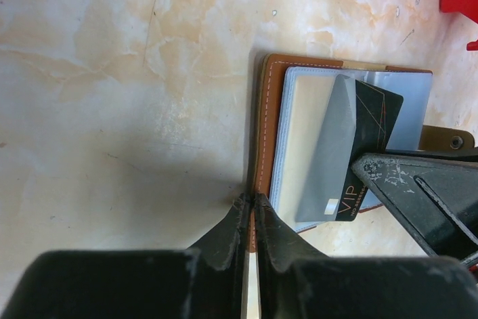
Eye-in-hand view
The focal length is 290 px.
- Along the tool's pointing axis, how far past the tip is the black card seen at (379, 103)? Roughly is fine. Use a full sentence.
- The remaining forward travel before the fingers are even with the black card seen at (379, 103) is 5 cm.
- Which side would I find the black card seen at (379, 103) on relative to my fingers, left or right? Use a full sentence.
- To bring the tool in line with the black card seen at (379, 103), nudge it right.
